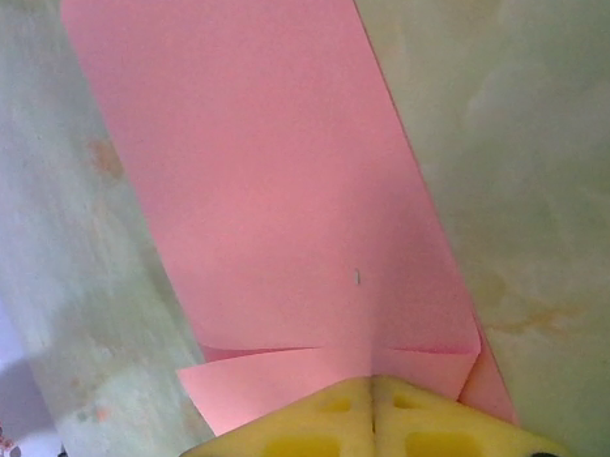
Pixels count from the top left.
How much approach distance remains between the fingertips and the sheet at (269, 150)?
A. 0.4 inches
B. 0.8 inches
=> B. 0.8 inches
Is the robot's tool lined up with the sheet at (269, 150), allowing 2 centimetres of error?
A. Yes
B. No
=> B. No
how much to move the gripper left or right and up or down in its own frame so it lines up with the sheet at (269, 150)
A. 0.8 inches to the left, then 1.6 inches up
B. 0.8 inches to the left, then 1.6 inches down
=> A. 0.8 inches to the left, then 1.6 inches up
